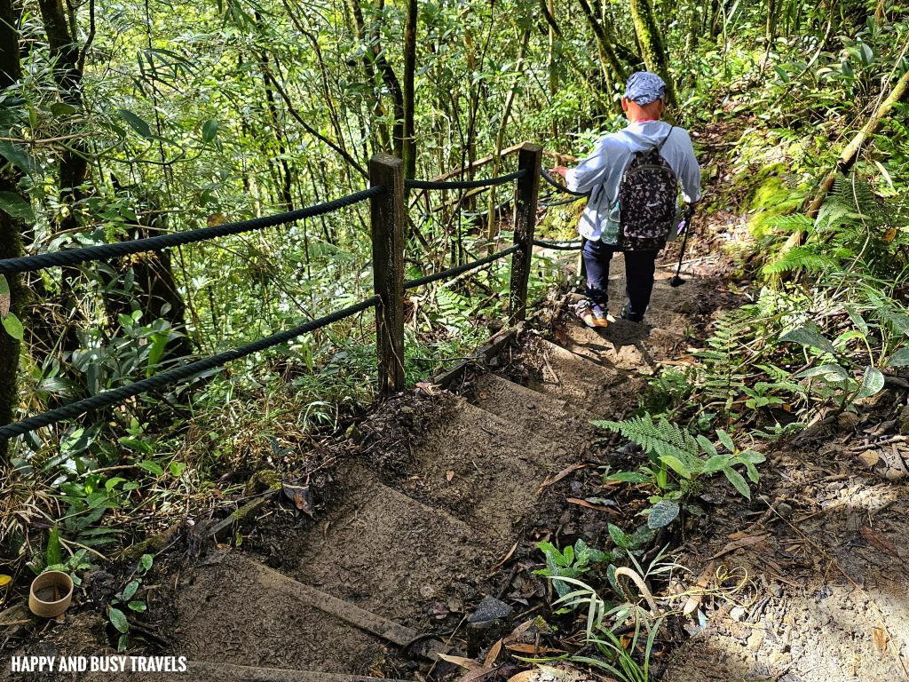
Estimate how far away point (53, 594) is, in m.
1.970
